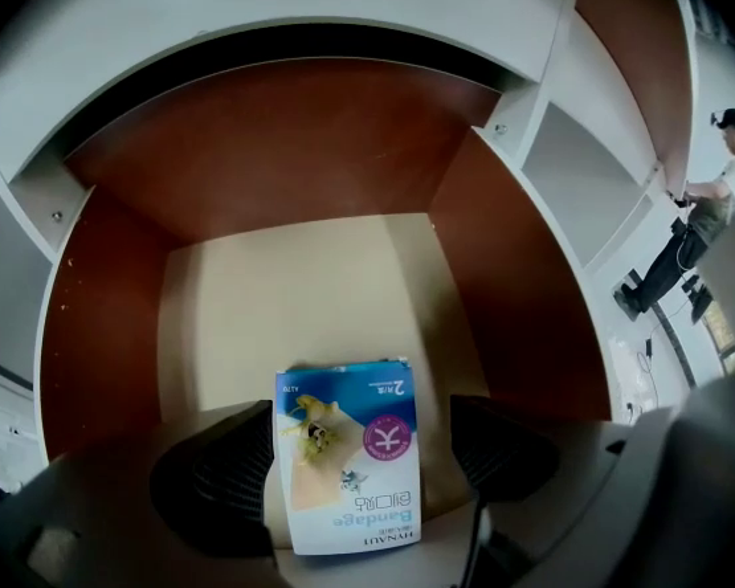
Prompt: How far do you reckon the point at (260, 395) is from the point at (358, 399)? (Unit: inches) Number only.
Response: 2.9

Prompt: Quick one: depth of the point at (379, 307)? (Unit: inches) Number only.
Response: 6.4

Prompt: What distance separates the point at (383, 252) from the camera? (Unit: inches) Number only.
Response: 7.2

